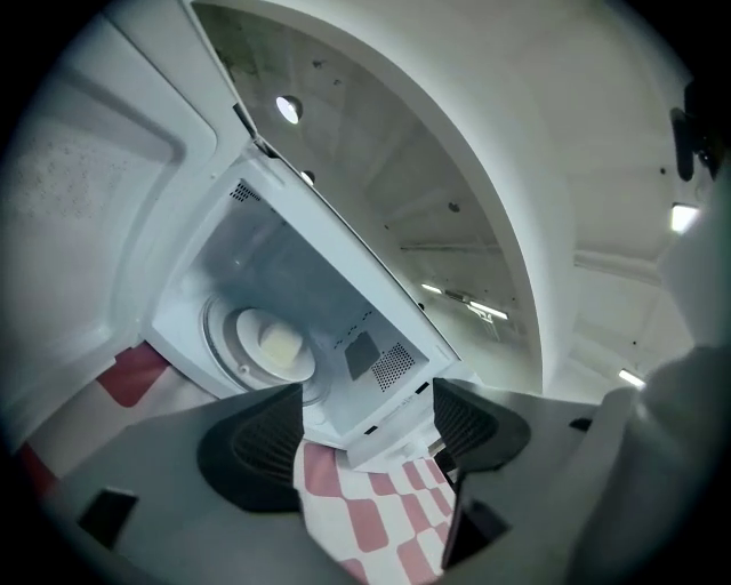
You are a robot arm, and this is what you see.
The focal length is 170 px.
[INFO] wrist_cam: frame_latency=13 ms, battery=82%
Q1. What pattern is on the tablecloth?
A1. It has a red and white checkered pattern.

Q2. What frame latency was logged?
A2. The logged frame latency was 13 ms.

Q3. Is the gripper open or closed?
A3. The gripper is open.

Q4. From the camera's point of view, which is nearer: the spot seen at (249, 334) or the spot at (328, 170)?
A4. the spot seen at (249, 334)

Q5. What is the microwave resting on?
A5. A checkered cloth

